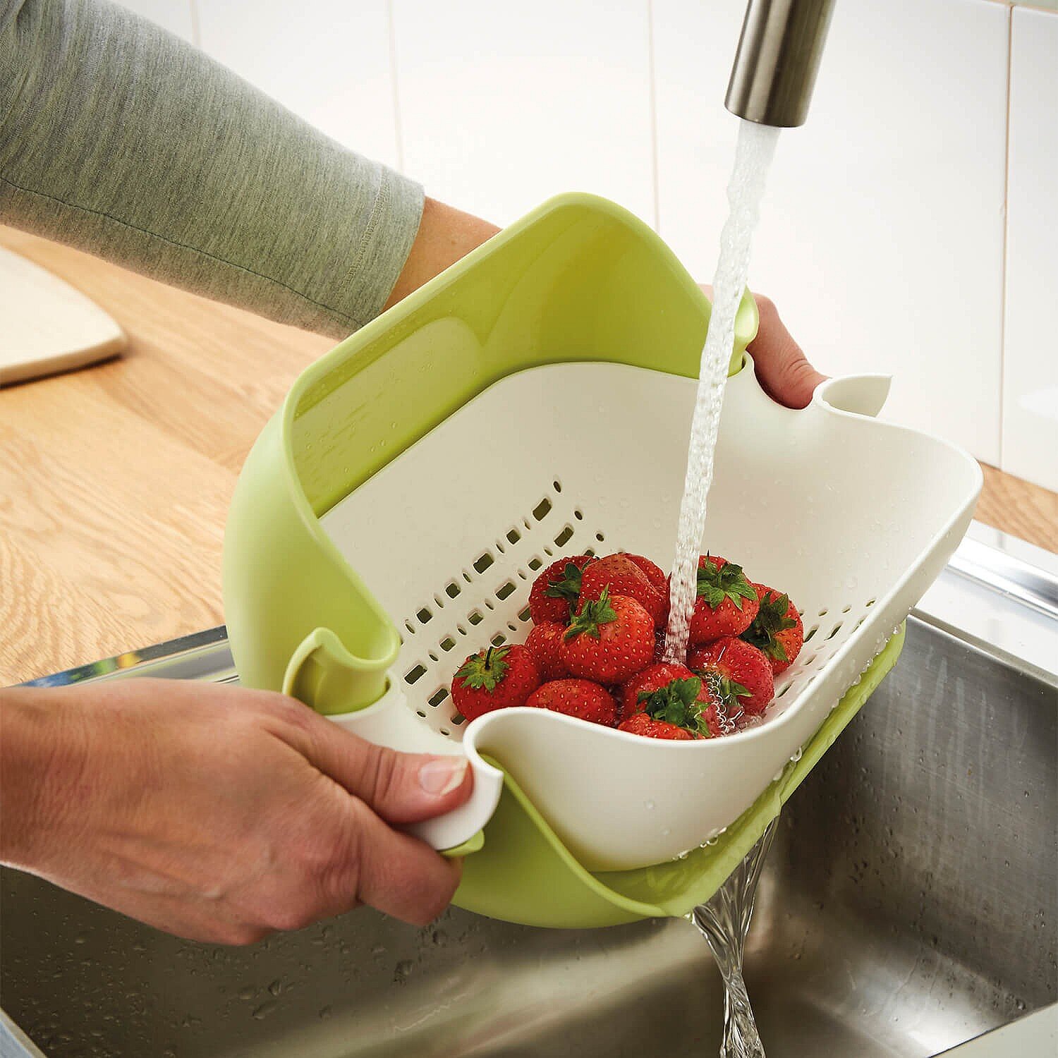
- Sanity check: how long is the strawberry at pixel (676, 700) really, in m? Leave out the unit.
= 0.036
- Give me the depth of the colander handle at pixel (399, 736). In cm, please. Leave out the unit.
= 58.9
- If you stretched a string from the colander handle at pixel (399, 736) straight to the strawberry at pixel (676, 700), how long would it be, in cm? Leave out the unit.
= 12.1
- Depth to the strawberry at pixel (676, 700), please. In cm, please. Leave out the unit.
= 66.3
